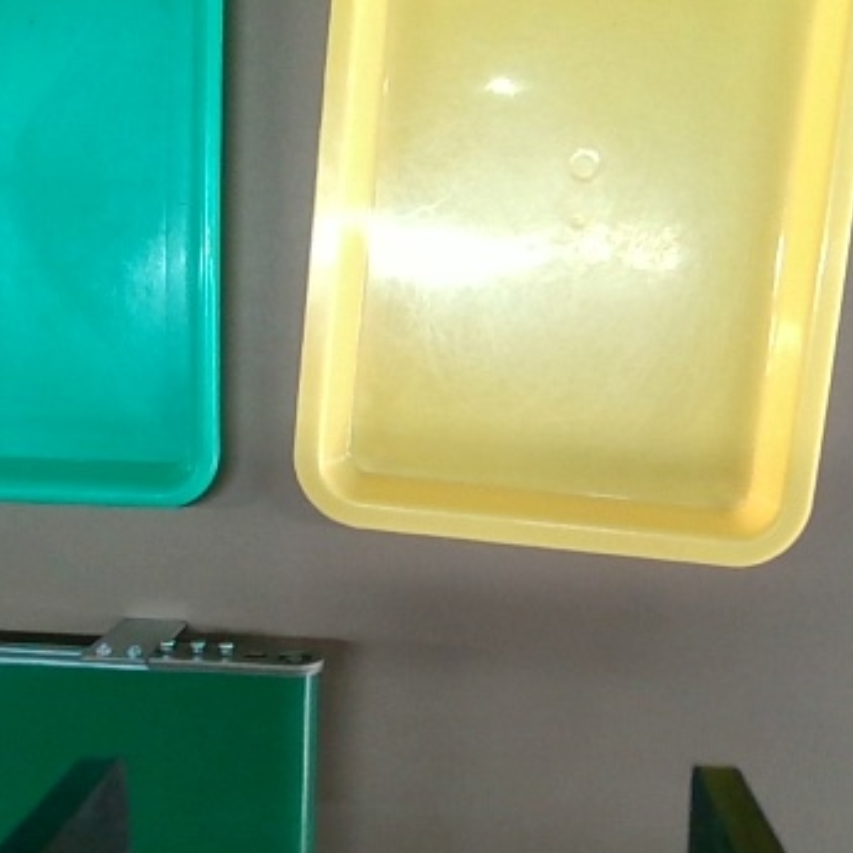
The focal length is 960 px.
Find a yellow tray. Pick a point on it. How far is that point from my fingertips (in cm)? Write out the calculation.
Where the fingertips would meet: pixel (418, 787), depth: about 16.4 cm
Yellow tray: pixel (599, 65), depth: about 48.9 cm
Forward = object depth - fingertip depth = 48.9 - 16.4 = 32.5 cm
Right of the fingertips: about 7.1 cm
Down from the fingertips: about -25.1 cm
Straight-line distance = sqrt(forward^2 + right^2 + down^2) = sqrt(32.5^2 + 7.1^2 + (-25.1)^2) = 41.7 cm
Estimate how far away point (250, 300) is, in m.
0.51
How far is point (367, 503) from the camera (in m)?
0.49
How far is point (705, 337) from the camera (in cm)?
50.3
